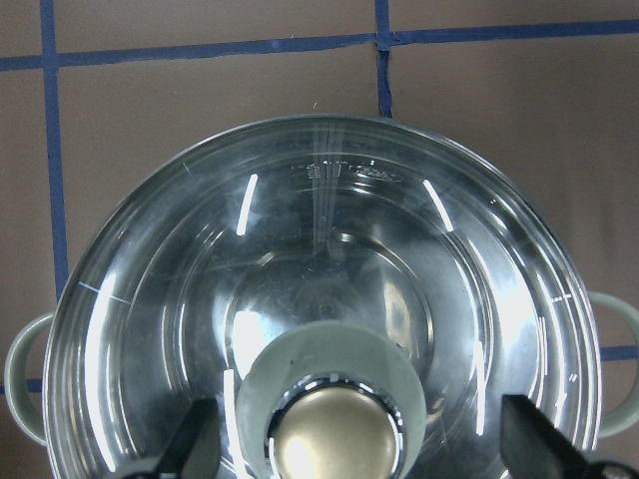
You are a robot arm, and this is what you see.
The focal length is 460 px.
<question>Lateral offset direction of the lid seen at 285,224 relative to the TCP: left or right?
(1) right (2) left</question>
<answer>(2)</answer>
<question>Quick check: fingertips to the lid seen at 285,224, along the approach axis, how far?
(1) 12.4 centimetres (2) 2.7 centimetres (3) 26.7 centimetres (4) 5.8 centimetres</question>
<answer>(1)</answer>
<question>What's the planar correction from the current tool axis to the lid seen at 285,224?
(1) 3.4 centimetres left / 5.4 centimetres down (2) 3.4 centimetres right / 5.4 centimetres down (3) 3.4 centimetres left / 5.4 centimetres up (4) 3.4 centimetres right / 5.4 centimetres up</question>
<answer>(3)</answer>
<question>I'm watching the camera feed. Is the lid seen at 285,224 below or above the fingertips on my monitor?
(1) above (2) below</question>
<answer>(1)</answer>
